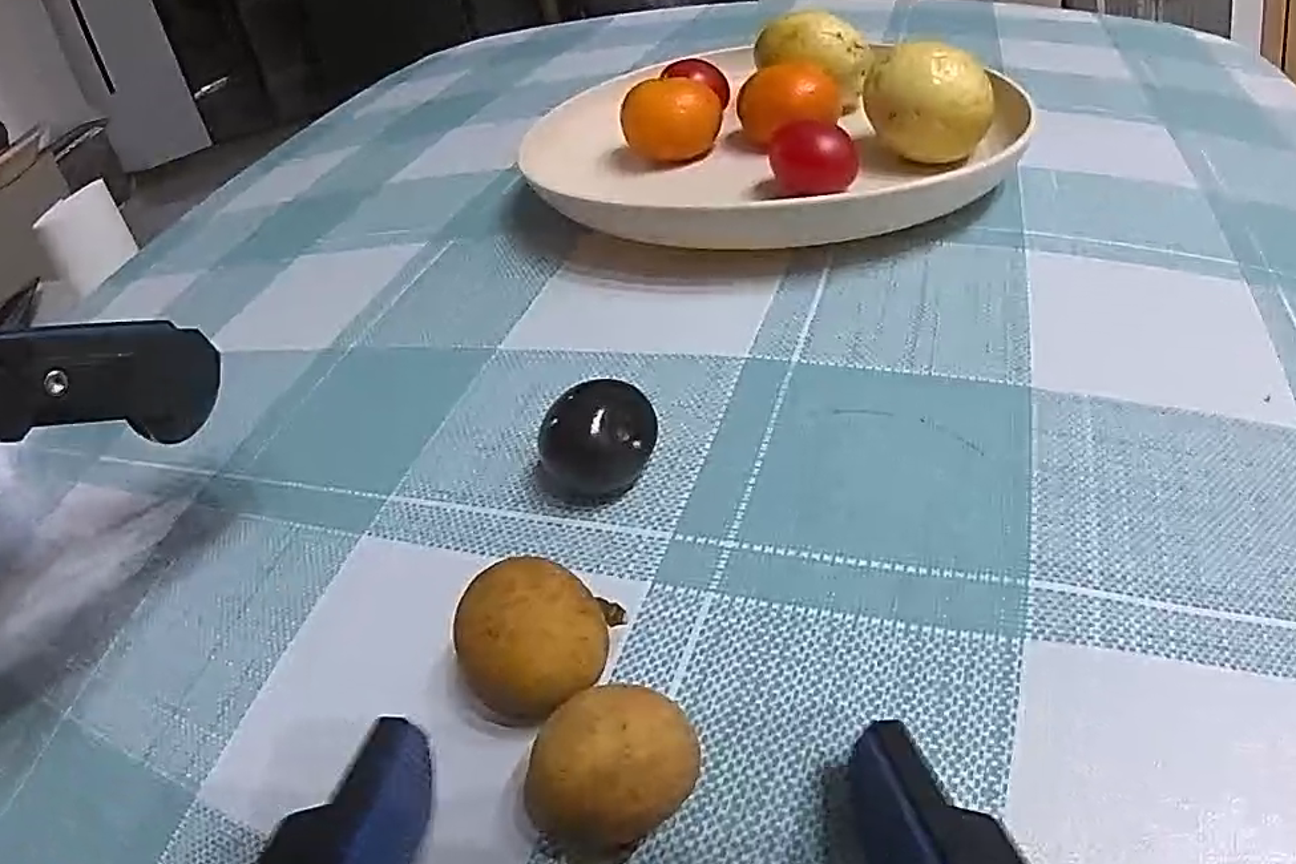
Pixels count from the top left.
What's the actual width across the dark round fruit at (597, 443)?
approx. 2.8 cm

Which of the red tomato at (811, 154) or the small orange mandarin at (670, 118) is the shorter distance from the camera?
the red tomato

